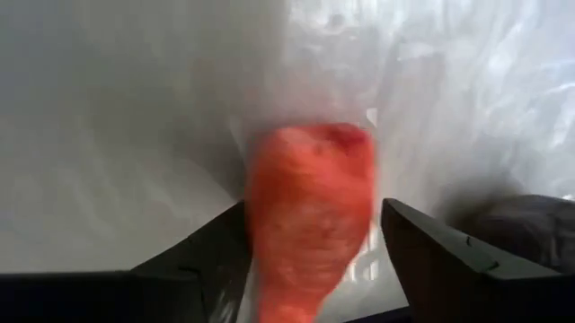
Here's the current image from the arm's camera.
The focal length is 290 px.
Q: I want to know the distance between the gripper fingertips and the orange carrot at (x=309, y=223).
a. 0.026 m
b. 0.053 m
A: a. 0.026 m
